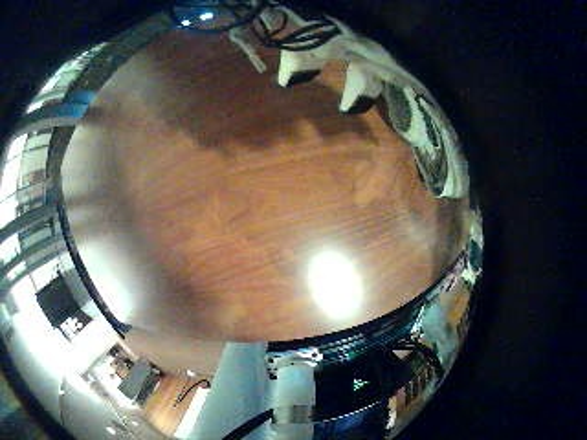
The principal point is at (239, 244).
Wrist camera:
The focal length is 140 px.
The camera's distance to the surface at <189, 285> comes out to 16.8 centimeters.
Of the surface at <263, 347> and the surface at <312, 167>, the lower depth value goes to the surface at <312, 167>.
The surface at <353, 224> lies at roughly 10.0 centimeters from the camera.
Between the surface at <197, 186> and the surface at <259, 307>, the one closer to the camera is the surface at <197, 186>.
